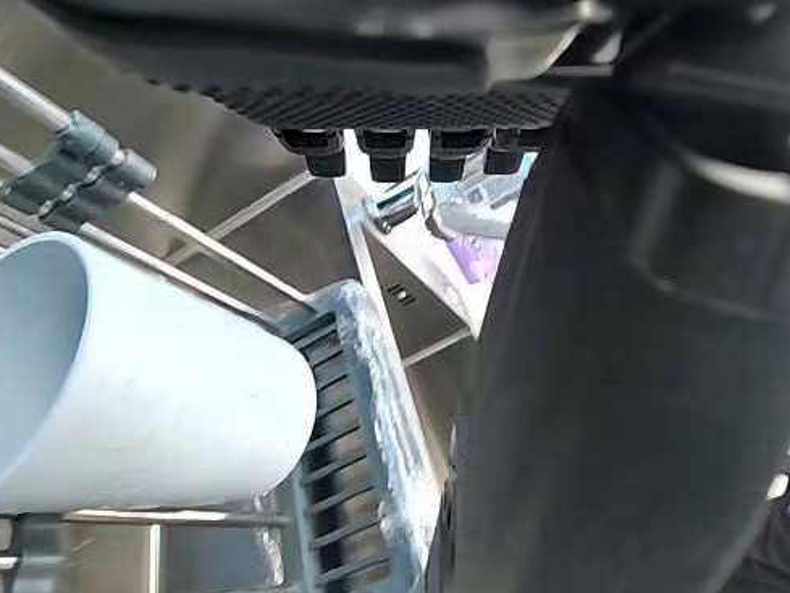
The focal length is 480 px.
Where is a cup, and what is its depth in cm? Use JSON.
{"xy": [79, 385], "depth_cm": 12.9}
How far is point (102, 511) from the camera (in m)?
0.16
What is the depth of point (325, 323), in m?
0.33
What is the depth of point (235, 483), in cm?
18.1
